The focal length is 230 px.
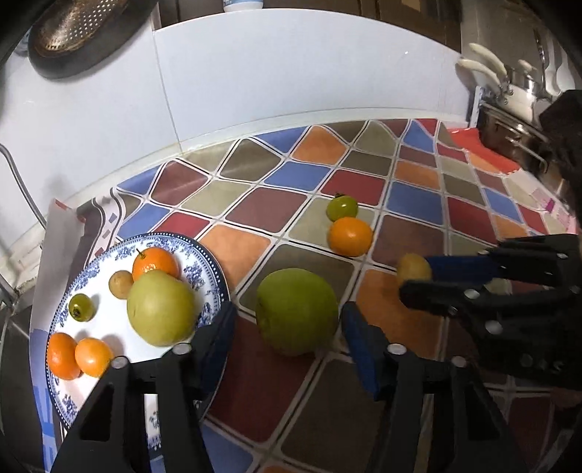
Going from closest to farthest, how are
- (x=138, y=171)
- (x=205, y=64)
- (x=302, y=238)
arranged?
(x=302, y=238) → (x=205, y=64) → (x=138, y=171)

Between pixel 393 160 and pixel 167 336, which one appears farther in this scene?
pixel 393 160

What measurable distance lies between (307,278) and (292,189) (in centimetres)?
16.4

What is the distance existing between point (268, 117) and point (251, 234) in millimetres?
210

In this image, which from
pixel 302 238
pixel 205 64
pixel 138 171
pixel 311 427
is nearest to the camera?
pixel 311 427

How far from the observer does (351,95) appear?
0.33m

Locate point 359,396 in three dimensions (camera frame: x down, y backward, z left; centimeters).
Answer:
(9.1, -10.2, -4.0)

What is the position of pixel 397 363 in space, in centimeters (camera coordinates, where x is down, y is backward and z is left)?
(4.5, -6.5, -3.8)

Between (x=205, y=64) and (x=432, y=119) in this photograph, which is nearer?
(x=205, y=64)

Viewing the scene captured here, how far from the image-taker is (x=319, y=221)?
0.706ft

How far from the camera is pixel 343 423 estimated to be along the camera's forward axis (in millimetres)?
91

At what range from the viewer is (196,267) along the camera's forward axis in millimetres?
171

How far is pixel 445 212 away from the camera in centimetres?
21.5

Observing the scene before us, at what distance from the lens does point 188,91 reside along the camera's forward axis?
242mm

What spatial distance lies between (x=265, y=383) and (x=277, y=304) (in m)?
0.06

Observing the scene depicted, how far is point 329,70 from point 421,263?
1.082 ft

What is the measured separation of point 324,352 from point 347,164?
25.5cm

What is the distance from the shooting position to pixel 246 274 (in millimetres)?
176

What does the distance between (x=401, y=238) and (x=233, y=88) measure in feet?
0.95

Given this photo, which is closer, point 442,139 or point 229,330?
point 229,330

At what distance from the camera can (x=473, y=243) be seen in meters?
0.18

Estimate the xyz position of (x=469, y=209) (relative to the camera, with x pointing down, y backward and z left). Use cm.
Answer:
(-3.8, -21.8, -22.6)

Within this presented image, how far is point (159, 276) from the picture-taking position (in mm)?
123
